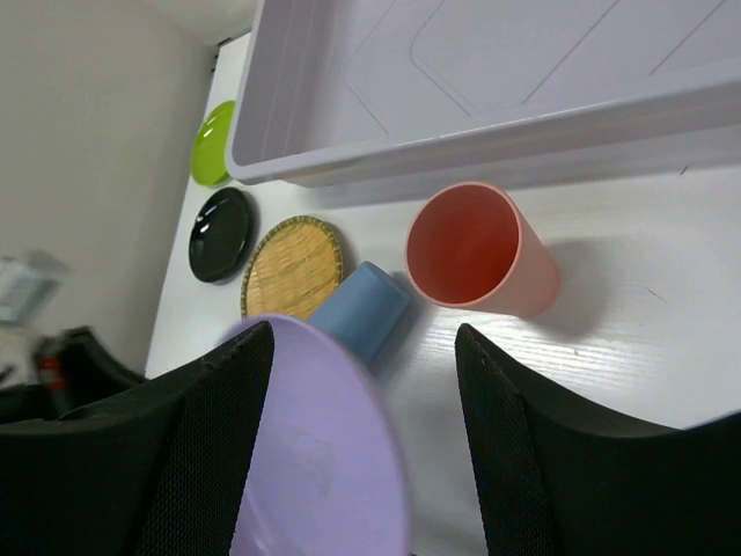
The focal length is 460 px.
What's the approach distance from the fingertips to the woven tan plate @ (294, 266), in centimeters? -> 29.7 cm forward.
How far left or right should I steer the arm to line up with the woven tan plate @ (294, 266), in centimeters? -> It comes to 10.5 cm left.
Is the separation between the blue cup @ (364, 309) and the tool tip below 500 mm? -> yes
